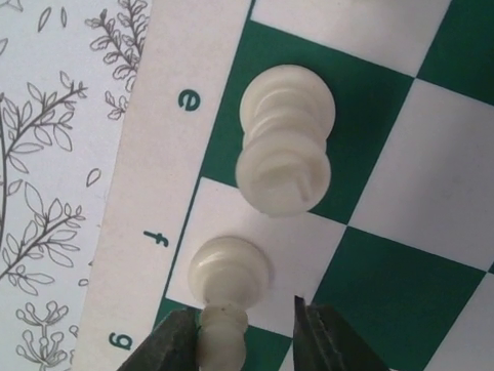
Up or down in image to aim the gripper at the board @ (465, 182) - Up.
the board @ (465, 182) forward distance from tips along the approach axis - 0.7 inches.
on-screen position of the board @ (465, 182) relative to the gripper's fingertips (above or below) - Above.
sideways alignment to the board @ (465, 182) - 1.9 inches right.
